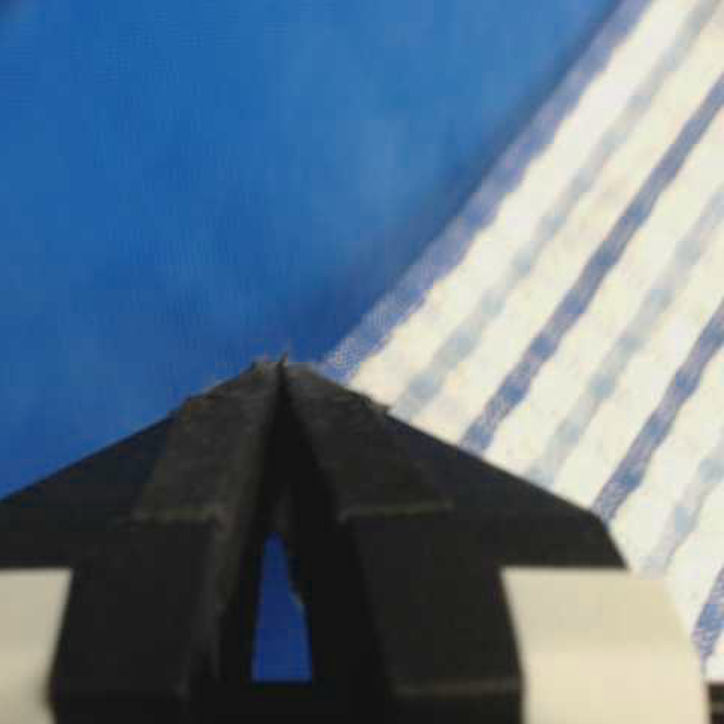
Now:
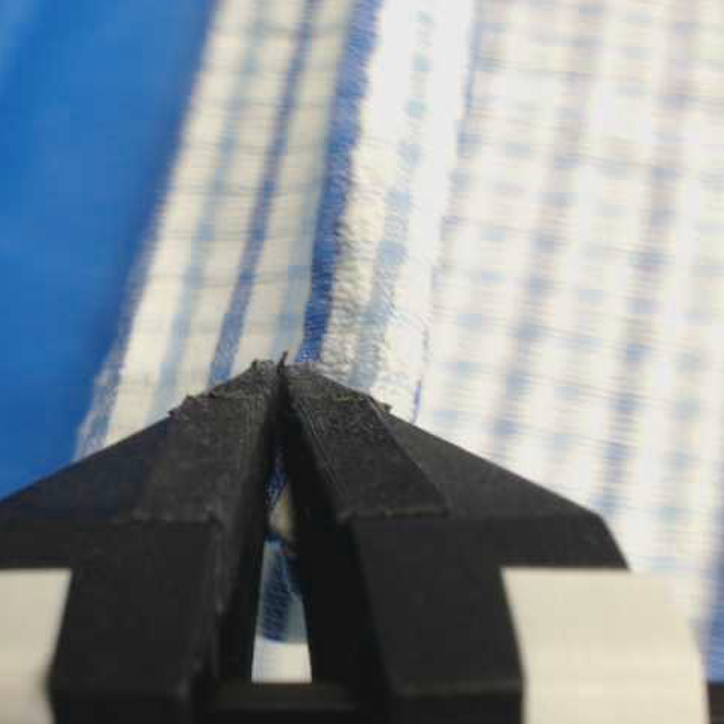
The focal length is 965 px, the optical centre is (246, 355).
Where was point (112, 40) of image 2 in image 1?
out of view
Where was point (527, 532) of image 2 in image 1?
on the gripper
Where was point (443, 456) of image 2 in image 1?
on the gripper
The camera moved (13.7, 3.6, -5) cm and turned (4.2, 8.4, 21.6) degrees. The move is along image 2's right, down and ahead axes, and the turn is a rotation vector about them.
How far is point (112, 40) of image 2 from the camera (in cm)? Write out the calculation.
Match in image 1: out of view, so can't triangulate
Depth: about 27.6 cm
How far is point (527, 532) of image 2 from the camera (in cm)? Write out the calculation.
Match in image 1: it moves with the camera, so can't triangulate
Depth: about 7.9 cm
